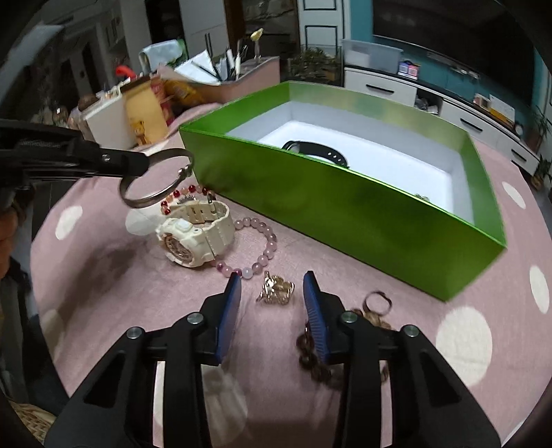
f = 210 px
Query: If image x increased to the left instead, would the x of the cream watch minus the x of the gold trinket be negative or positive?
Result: positive
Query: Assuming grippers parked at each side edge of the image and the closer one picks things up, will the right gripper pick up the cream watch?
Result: no
